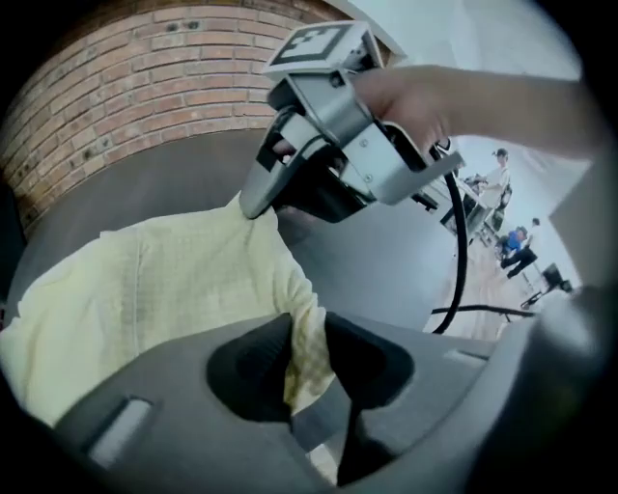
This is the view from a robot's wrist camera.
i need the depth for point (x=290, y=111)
Somewhere near 8.2 cm.
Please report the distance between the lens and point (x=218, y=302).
Looks like 11.1 cm.
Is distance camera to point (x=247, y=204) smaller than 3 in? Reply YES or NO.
NO
